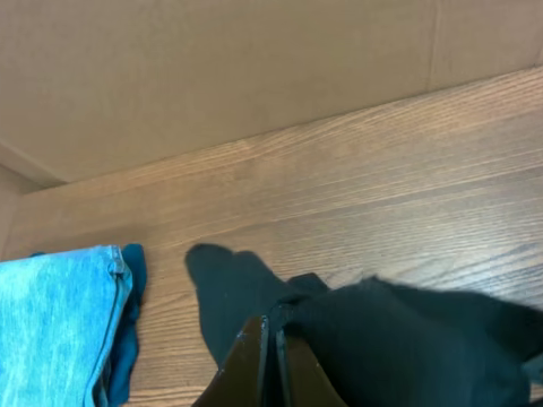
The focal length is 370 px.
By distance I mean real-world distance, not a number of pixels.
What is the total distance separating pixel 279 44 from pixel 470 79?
291 millimetres

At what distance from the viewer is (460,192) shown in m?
0.47

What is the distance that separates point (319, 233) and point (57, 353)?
14.63 inches

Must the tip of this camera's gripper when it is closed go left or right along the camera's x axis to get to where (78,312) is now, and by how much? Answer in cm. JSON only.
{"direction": "left", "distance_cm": 24.6}

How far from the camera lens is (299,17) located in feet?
1.43

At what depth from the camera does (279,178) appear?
22.42 inches

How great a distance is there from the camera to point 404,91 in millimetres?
550

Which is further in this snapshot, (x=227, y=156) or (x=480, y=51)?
(x=227, y=156)

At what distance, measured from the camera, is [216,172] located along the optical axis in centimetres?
61.4

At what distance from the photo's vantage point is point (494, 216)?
447mm

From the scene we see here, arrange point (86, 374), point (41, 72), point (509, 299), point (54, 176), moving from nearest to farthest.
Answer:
point (509, 299), point (86, 374), point (41, 72), point (54, 176)

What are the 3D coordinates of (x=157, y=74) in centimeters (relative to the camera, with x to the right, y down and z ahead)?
(-15.2, -17.4, 49.3)

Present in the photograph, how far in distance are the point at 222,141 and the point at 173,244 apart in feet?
0.63

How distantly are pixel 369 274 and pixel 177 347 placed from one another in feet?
0.91

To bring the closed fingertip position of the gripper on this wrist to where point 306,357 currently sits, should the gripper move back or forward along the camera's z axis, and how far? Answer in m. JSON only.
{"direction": "back", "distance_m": 0.026}

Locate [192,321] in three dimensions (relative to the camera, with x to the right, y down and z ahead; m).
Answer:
(-0.109, 0.164, 0.510)

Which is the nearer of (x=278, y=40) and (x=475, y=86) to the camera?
(x=278, y=40)

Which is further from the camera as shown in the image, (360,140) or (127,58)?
(360,140)

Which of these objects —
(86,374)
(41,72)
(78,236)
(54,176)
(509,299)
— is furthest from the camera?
(54,176)

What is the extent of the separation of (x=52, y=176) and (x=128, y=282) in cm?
34.0

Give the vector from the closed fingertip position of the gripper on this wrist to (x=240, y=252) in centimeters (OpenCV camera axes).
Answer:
(-4.5, 3.7, 43.9)

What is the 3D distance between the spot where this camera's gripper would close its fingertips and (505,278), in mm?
420

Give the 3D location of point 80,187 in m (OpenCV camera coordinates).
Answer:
(-0.364, -0.031, 0.702)

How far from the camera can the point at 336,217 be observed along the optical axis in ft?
1.68

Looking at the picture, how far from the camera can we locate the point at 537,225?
428 mm

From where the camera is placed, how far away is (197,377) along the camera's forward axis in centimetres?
47.5

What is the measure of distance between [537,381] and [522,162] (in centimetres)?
26.6
